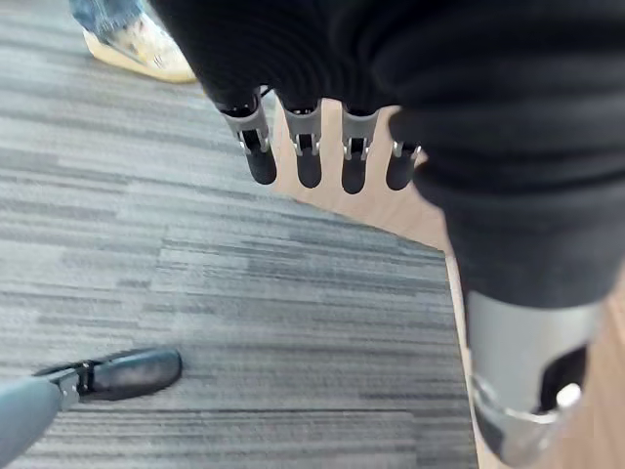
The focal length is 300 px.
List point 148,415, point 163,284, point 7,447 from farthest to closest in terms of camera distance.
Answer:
point 163,284
point 148,415
point 7,447

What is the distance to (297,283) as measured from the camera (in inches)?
20.76

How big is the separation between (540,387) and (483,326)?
19 mm

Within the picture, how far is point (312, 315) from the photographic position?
50.9cm

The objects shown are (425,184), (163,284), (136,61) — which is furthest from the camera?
(136,61)

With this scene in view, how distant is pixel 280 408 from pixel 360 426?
0.399 ft

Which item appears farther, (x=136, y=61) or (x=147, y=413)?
(x=136, y=61)

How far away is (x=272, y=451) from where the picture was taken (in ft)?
1.392

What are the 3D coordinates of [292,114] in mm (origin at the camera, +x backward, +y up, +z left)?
(-141, 64, 13)

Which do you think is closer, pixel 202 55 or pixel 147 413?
pixel 202 55

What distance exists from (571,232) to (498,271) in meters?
0.014

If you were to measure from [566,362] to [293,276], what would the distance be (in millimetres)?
476

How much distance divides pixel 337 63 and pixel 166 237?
524mm

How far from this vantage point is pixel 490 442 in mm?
88

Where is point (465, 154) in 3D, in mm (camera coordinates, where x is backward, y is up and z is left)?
(-56, 18, -26)

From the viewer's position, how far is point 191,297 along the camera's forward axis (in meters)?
0.489

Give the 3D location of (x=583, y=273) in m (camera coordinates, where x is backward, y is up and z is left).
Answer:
(-0.056, -0.004, -0.048)

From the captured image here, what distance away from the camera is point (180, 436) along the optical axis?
41.4cm

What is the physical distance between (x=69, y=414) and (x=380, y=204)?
54.1 centimetres

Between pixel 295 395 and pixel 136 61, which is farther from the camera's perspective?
pixel 136 61

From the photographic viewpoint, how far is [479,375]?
8.0 centimetres

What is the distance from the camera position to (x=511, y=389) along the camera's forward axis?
7.5cm

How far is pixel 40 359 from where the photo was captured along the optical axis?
0.421 meters
